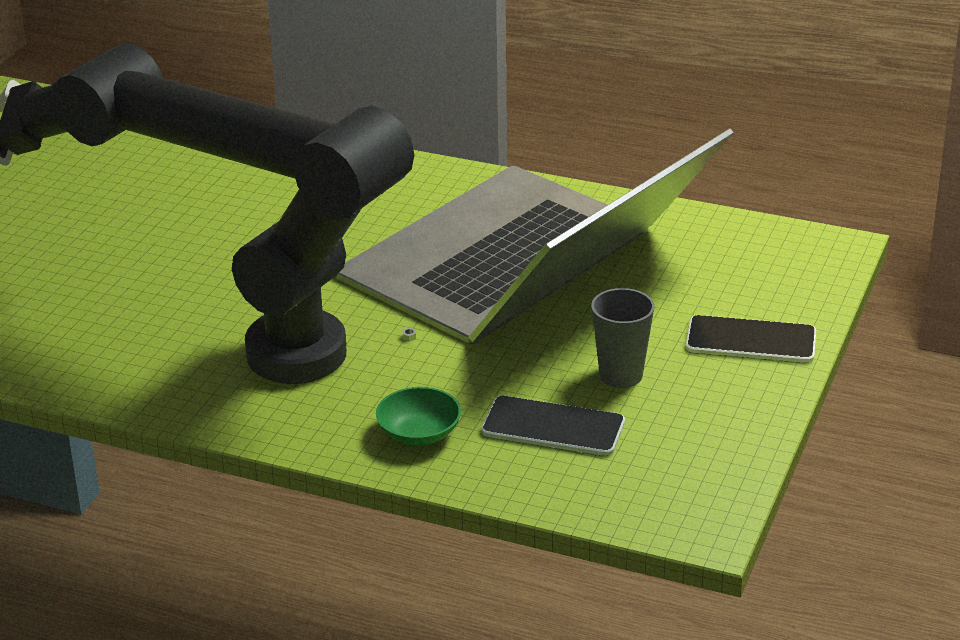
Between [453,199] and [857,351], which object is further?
[857,351]

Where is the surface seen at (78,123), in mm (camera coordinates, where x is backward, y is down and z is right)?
(-2410, -232, -474)

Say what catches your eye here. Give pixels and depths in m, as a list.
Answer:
- laptop [500, 240]: 2.620 m

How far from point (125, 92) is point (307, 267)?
303 millimetres

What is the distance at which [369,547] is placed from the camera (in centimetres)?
330.7

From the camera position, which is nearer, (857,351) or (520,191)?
(520,191)

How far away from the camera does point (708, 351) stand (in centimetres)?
241.9

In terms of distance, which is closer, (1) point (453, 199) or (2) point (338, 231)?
(2) point (338, 231)

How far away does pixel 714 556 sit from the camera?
2.12 m

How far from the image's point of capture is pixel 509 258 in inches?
101.71

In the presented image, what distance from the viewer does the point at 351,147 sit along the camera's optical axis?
7.105 feet

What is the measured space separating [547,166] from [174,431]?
6.961 ft

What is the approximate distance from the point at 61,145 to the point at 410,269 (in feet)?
2.02

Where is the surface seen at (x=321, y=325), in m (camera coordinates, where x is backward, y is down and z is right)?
(-2.397, 0.006, -0.186)

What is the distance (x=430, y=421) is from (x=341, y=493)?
5.59 inches

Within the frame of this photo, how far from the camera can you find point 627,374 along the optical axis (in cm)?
235.7

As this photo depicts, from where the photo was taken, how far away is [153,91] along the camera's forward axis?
92.55 inches

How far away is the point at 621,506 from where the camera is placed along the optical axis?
2.19 metres
